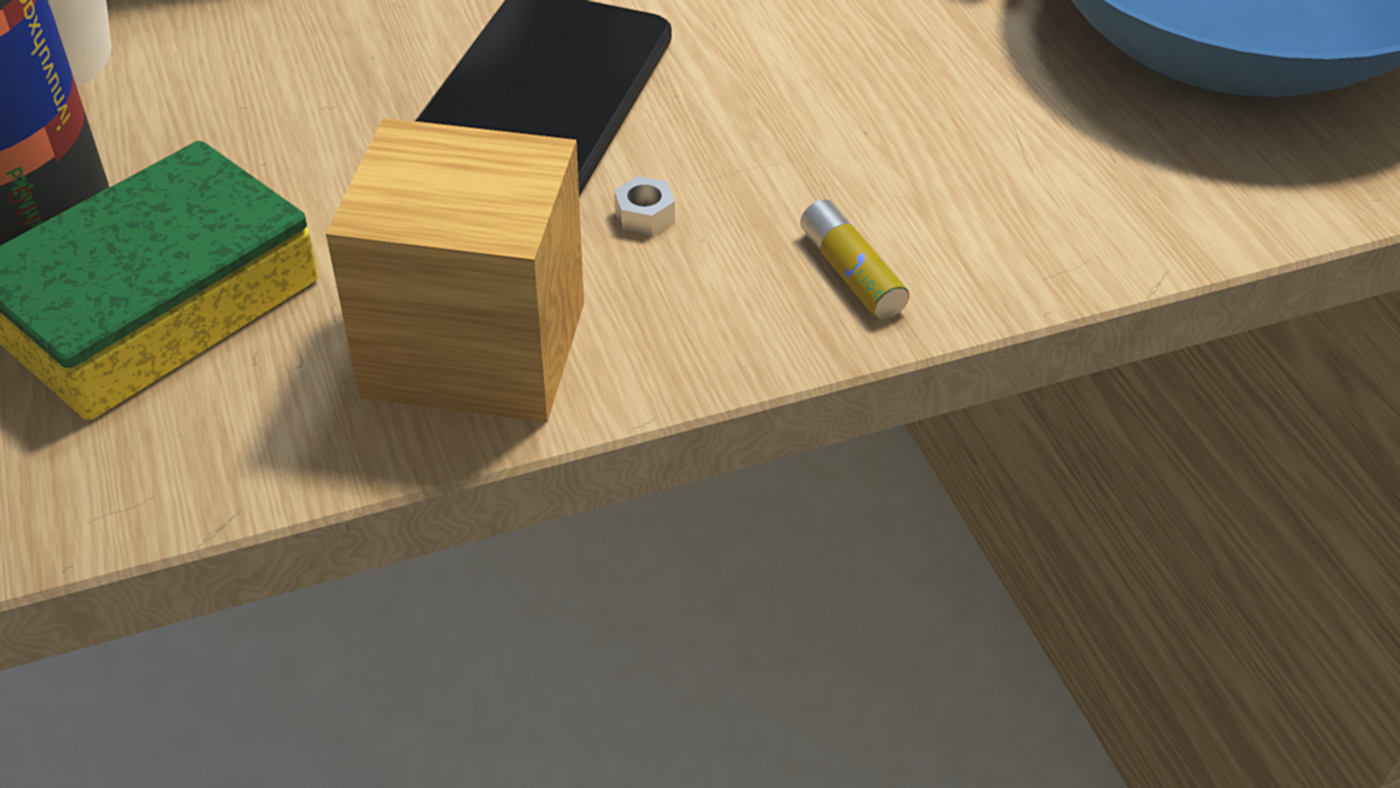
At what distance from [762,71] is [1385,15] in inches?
9.90

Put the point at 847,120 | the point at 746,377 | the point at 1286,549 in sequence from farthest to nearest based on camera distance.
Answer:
the point at 1286,549 → the point at 847,120 → the point at 746,377

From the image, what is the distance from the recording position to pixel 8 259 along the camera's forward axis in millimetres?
495

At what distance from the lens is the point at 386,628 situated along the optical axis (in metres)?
1.36

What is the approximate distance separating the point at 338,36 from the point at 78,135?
0.14 meters

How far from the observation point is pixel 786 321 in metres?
0.52

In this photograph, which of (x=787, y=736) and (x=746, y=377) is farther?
(x=787, y=736)

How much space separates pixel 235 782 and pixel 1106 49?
936 millimetres

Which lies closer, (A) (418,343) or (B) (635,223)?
(A) (418,343)

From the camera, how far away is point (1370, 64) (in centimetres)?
56.0

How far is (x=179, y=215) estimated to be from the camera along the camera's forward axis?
1.674 feet

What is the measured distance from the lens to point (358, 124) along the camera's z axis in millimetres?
593

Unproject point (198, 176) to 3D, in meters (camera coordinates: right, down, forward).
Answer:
(-0.167, -0.073, 0.524)

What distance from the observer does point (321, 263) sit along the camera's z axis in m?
0.54

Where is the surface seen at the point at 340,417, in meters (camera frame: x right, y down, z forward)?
(-0.112, 0.007, 0.491)

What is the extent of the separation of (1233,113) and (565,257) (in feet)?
0.93

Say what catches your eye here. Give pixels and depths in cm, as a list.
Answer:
- block (460, 268): 44.9 cm
- nut (644, 206): 56.3 cm

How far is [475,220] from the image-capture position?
452 millimetres
